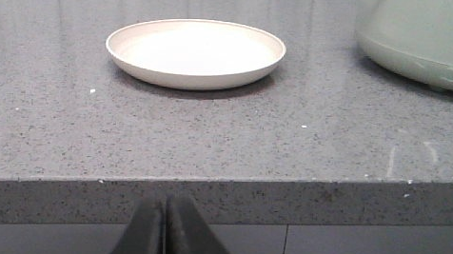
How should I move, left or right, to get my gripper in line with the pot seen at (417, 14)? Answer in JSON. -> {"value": "right"}
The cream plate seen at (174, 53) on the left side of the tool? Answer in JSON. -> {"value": false}
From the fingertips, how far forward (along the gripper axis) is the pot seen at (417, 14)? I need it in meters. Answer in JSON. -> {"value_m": 0.340}
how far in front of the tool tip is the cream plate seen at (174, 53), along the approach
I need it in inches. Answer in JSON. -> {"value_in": 17.2}
